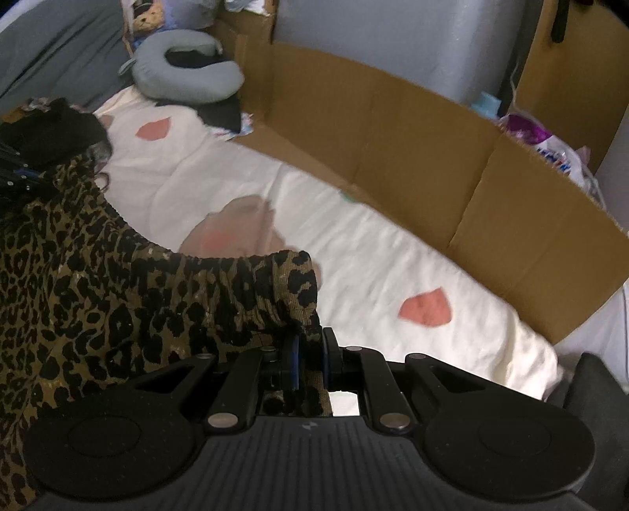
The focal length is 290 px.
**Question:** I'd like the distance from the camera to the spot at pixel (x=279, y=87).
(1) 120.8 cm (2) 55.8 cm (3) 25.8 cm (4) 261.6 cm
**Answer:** 2

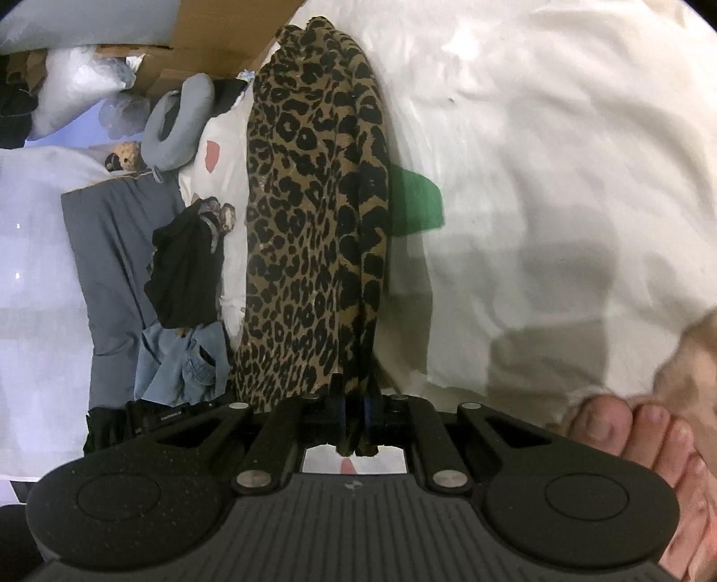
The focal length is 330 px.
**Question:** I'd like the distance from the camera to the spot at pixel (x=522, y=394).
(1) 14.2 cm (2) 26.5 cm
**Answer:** 1

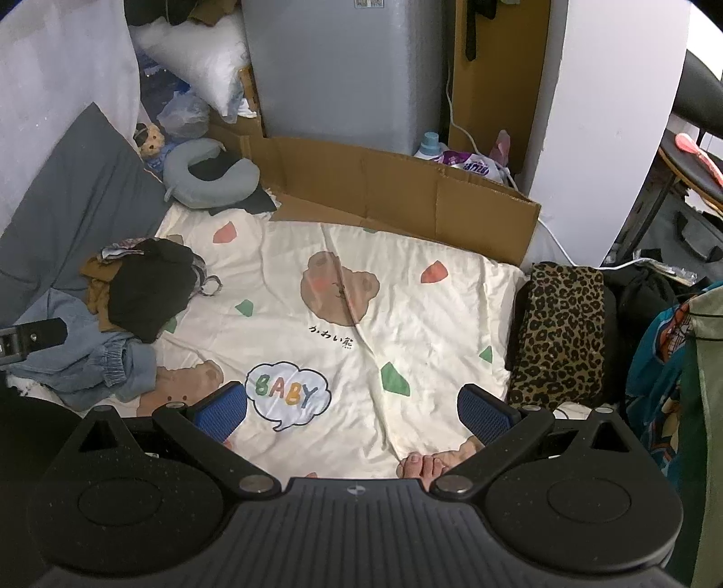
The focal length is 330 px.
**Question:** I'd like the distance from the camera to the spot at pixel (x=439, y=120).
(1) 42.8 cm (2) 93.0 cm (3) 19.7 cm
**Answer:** 2

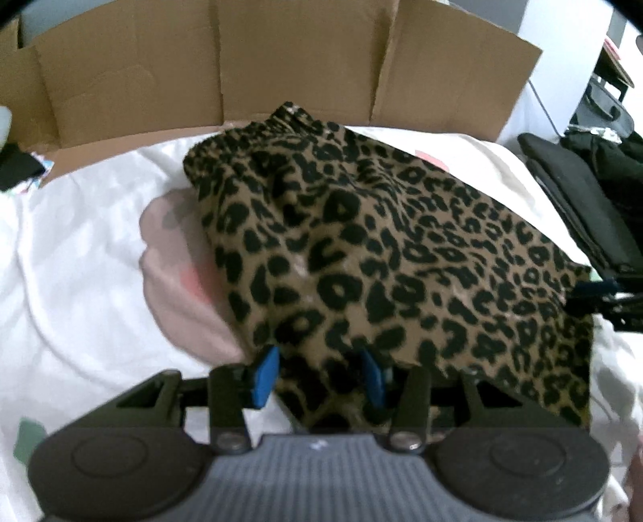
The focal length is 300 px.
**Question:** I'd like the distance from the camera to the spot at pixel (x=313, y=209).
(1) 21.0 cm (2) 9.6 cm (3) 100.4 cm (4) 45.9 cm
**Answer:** 1

